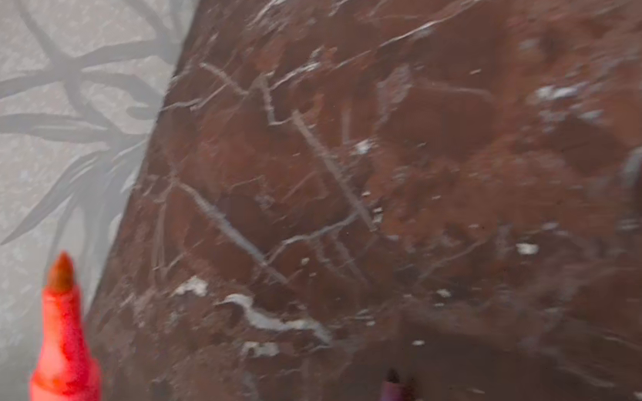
Tell which is farther away: point (509, 30) or point (213, 84). Point (213, 84) is further.
quick q: point (244, 236) farther from cam than point (307, 285)? True or false? true
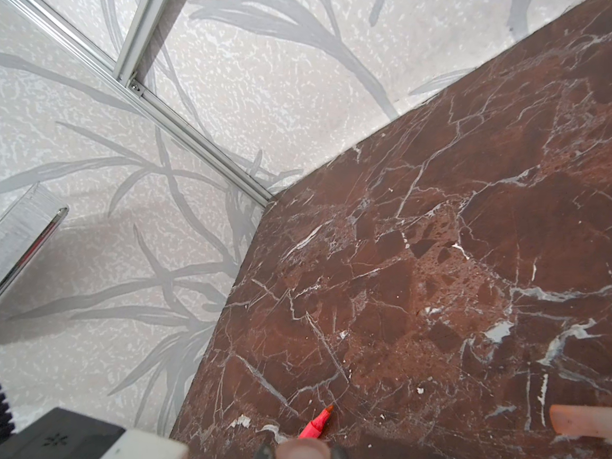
Tell which is farther away: point (306, 241) or point (167, 156). Point (167, 156) is further.
quick q: point (418, 84) farther from cam than point (516, 285)? True or false? true
